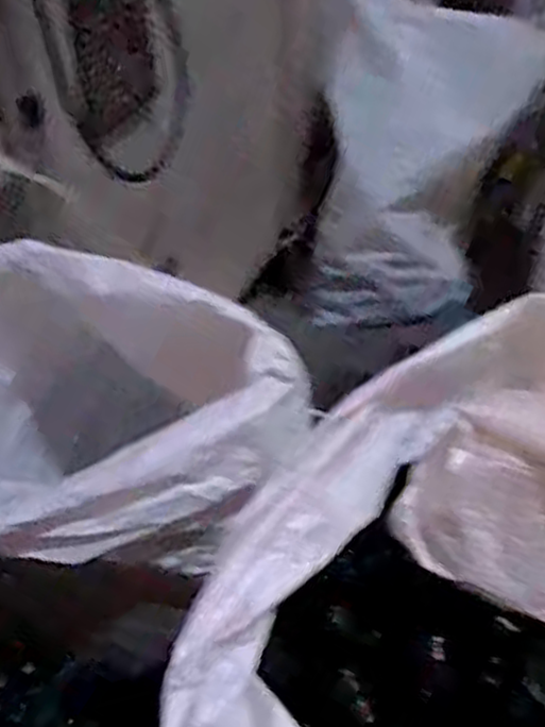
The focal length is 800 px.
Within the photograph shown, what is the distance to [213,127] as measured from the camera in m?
1.462

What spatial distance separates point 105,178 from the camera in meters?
1.036

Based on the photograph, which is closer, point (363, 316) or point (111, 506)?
point (111, 506)

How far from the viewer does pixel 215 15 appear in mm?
1376

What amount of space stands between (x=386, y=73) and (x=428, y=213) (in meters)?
0.265

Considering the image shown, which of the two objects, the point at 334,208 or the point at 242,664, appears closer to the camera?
the point at 242,664

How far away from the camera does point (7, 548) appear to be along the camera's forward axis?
2.398 ft

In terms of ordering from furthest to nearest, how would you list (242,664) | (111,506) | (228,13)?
(228,13)
(111,506)
(242,664)

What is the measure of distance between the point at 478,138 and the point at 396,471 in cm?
98.8

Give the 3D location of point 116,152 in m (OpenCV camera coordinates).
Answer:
(-0.191, -0.252, 1.028)

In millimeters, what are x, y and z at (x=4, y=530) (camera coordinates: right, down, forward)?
(-245, 153, 716)

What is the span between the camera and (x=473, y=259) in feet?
5.466

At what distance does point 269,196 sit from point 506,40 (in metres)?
0.465

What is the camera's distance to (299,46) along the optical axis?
143.2 cm

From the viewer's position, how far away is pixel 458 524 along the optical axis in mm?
615

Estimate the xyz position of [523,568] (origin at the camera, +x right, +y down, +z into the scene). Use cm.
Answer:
(19.4, 15.8, 59.8)

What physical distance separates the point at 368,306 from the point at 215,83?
0.503 metres

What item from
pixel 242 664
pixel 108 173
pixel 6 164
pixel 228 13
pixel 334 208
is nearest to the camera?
pixel 242 664

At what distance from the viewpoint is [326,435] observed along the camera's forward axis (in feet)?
2.098

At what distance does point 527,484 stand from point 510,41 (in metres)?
1.037

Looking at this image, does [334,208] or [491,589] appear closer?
[491,589]

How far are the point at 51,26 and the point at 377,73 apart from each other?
2.314 feet

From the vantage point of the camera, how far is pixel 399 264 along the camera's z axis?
161.8 cm
